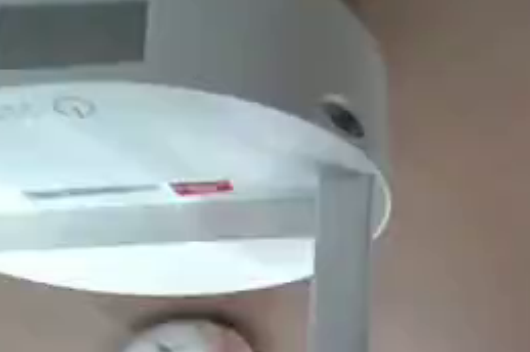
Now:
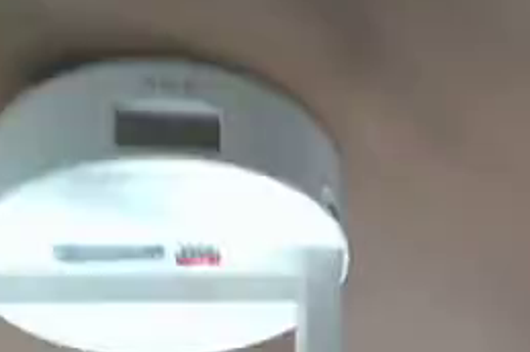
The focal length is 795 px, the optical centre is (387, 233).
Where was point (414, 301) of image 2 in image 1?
[388, 235]
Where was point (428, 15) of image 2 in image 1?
out of view
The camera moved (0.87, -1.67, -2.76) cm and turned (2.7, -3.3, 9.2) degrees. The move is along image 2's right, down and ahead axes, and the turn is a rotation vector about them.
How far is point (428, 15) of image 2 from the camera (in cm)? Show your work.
In image 1: out of view, so can't triangulate
Depth ≈ 22.8 cm
